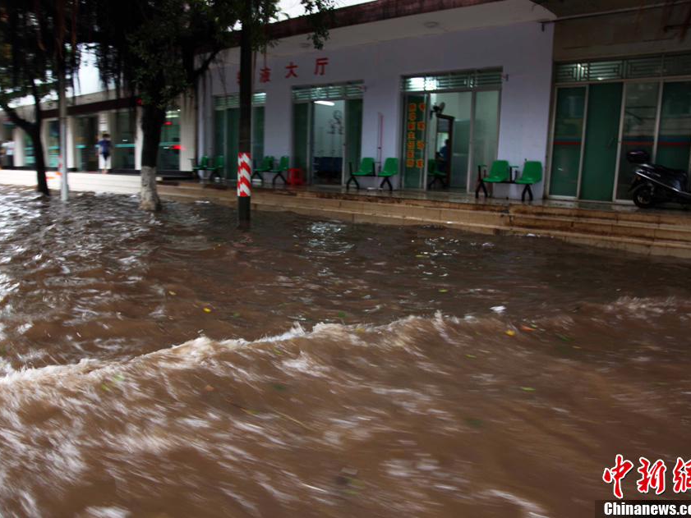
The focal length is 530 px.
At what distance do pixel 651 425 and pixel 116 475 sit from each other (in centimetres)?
268

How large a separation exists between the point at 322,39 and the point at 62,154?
744 centimetres

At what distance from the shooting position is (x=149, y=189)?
471 inches

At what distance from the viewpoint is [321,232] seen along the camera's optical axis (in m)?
9.53

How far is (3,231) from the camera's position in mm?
9228

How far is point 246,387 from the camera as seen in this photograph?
10.5 feet

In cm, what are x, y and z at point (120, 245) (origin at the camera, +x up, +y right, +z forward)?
(19, -333, 777)

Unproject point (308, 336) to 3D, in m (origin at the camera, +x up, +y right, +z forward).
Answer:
(-0.60, -0.29, 4.12)

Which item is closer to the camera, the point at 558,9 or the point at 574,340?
the point at 574,340

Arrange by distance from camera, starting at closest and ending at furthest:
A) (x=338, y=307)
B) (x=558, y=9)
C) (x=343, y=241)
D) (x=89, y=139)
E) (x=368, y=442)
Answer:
(x=368, y=442) → (x=338, y=307) → (x=343, y=241) → (x=558, y=9) → (x=89, y=139)

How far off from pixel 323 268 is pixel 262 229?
11.0 feet

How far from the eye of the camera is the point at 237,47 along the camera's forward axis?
13.7m

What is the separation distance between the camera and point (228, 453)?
2.50 meters

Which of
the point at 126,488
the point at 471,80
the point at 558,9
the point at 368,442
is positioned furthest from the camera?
the point at 471,80

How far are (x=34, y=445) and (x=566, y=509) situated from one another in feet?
7.86

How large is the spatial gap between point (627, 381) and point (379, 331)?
1.78m

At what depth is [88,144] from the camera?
2569cm

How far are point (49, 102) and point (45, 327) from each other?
14640 millimetres

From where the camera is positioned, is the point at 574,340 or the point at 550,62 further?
the point at 550,62

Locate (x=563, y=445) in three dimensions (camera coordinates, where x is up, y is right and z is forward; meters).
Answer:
(-0.91, 1.07, 2.64)

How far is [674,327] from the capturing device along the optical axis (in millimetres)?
4606

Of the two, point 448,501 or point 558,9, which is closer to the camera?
point 448,501

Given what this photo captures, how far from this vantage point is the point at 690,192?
9.28 m
